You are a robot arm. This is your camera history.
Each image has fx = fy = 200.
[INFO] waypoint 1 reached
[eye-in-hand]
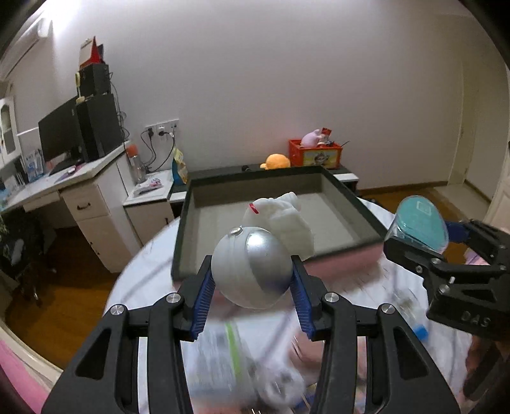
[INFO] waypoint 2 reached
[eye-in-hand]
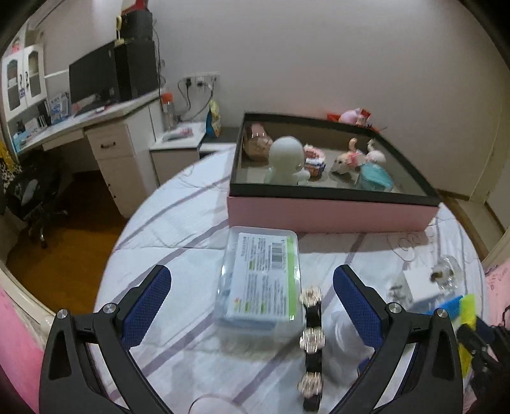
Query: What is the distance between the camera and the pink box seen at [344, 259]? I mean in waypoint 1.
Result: 212 mm from the camera.
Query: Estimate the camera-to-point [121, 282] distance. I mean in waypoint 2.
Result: I'd estimate 145 mm.
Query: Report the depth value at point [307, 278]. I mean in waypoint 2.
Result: 161 mm from the camera.
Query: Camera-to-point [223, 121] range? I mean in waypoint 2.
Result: Maybe 1237 mm.
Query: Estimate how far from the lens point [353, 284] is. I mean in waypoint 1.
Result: Roughly 221 mm.
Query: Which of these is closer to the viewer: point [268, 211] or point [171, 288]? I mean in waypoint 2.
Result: Point [171, 288] is closer.
